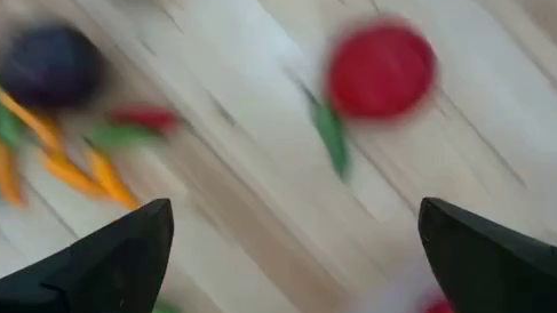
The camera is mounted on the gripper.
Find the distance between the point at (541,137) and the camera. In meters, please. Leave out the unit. 0.268
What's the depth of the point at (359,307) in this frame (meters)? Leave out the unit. 0.275
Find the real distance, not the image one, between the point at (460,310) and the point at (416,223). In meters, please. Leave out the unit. 0.190
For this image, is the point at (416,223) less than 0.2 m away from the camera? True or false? false
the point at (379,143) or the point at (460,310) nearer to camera point at (460,310)
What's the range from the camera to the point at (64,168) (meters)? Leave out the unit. 0.263
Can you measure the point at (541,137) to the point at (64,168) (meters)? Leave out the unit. 0.342
